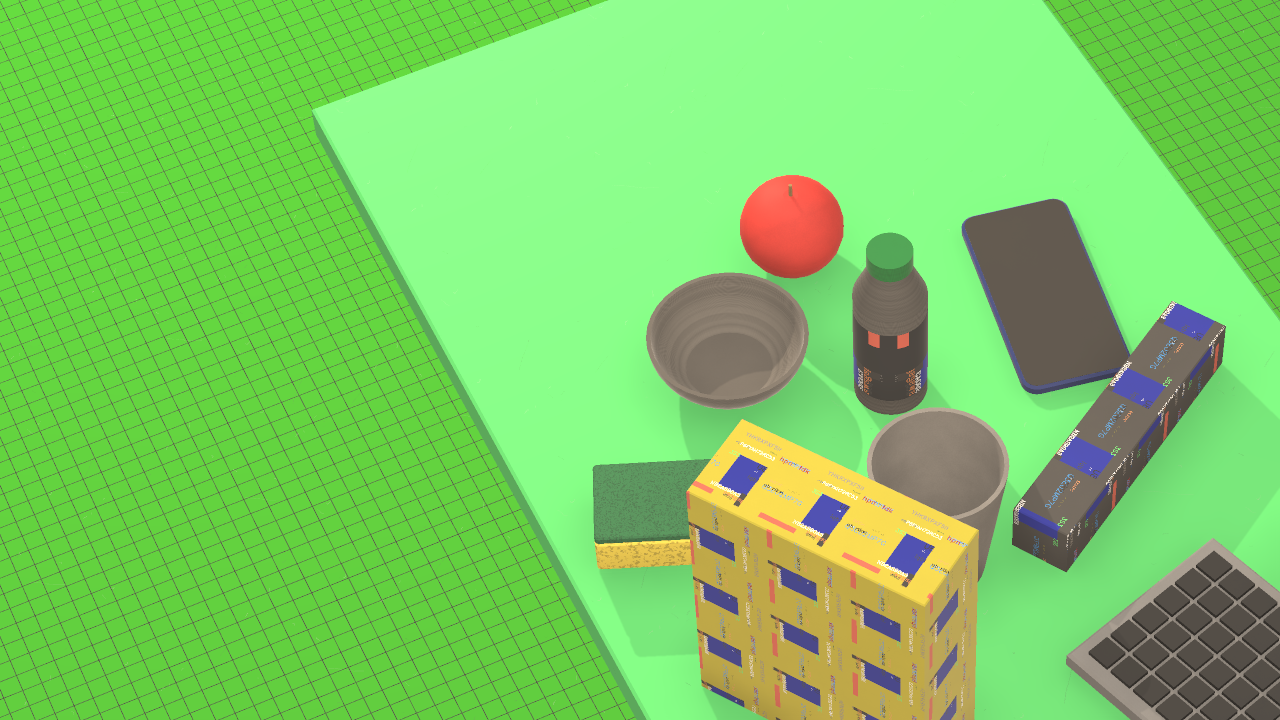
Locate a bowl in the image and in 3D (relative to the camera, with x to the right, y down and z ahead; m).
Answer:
(727, 340), at (0.058, -0.013, 2.496)

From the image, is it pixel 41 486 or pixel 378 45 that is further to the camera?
pixel 378 45

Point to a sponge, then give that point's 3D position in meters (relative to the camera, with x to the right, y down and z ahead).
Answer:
[643, 513], at (0.002, 0.097, 2.373)

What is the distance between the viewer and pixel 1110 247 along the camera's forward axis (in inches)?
99.67

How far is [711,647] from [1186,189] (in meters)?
1.416

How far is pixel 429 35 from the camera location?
3.759 m

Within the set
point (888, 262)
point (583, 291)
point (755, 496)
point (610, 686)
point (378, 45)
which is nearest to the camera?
point (755, 496)

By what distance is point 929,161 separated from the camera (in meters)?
2.588

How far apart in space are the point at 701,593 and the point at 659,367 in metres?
0.240

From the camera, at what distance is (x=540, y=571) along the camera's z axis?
334.4 centimetres

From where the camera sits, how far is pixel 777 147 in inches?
102.53

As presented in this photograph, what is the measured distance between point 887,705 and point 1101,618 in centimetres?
19.8

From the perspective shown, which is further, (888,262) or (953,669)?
(888,262)

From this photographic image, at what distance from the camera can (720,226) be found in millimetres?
2563

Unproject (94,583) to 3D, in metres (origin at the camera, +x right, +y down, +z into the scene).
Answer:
(-0.489, 0.200, 3.364)

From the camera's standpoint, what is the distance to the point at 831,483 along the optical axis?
216.8 cm

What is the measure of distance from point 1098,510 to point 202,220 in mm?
1461

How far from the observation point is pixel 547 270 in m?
2.547

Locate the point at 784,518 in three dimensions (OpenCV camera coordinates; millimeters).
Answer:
(83, 91, 2154)
